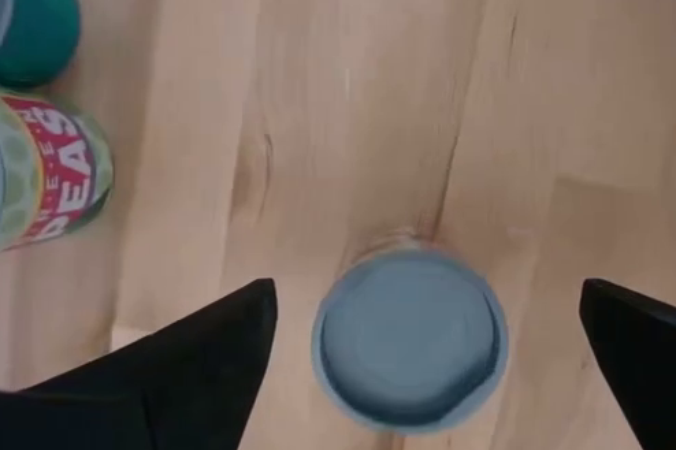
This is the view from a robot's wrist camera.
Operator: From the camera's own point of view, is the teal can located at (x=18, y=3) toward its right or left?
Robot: left
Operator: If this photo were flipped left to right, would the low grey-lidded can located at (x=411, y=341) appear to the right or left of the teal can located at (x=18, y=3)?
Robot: left
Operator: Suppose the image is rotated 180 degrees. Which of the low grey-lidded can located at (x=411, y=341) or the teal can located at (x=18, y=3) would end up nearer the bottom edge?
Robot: the teal can
